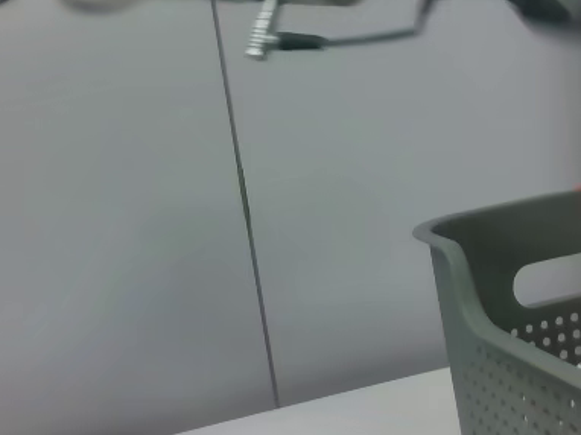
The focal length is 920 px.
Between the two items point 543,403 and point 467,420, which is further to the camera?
point 467,420

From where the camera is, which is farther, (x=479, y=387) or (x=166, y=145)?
(x=166, y=145)

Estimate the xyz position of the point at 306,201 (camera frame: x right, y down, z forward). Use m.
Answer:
(0.014, -0.014, 0.836)

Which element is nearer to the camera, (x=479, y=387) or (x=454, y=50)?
(x=479, y=387)

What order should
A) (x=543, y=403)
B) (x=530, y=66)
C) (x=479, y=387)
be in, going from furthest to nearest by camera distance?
(x=530, y=66) > (x=479, y=387) > (x=543, y=403)

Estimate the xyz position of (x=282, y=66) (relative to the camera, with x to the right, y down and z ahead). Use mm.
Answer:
(-7, -134, 810)

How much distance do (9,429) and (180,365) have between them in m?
0.15

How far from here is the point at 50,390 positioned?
2.586 feet

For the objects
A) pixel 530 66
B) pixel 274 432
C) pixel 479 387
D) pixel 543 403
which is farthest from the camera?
pixel 530 66

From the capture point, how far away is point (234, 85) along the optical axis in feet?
2.63

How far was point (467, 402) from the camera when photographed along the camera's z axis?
0.49 metres

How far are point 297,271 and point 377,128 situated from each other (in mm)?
150

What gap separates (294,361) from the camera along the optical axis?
0.85 m

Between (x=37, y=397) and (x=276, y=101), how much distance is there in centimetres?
33.1

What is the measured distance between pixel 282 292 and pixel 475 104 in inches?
9.85

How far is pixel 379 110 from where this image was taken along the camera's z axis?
0.84 meters

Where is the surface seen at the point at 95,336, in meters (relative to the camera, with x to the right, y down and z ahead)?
(-0.170, 0.104, 0.795)

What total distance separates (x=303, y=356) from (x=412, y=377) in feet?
0.33

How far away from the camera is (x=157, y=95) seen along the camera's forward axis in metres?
0.78

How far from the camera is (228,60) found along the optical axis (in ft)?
2.61

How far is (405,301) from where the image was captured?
87.5 centimetres

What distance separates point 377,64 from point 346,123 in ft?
0.20

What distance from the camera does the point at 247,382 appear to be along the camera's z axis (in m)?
0.84
